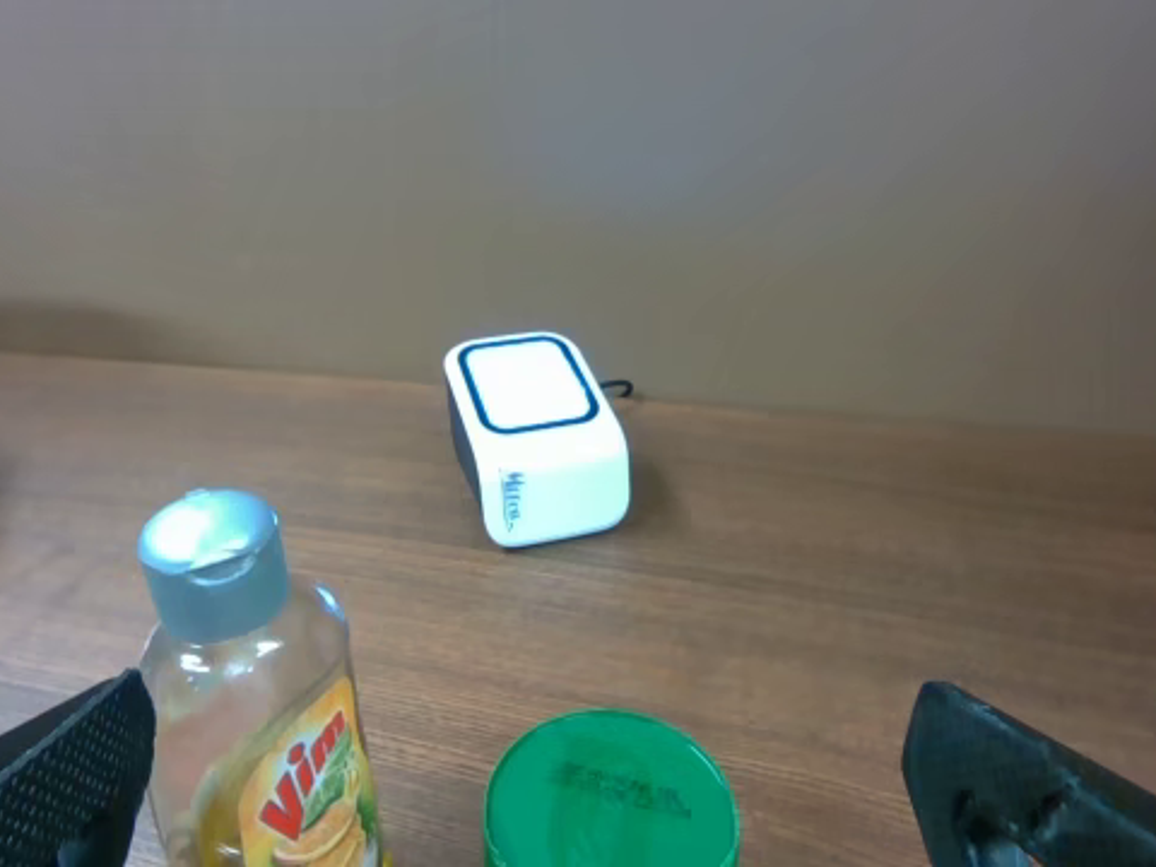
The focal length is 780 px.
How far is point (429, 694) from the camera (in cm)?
35.1
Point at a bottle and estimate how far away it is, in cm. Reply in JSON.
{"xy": [261, 793], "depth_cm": 19.2}
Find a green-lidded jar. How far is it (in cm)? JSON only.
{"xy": [610, 791], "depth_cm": 20.5}
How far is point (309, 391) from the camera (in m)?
0.678
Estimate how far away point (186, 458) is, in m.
0.572
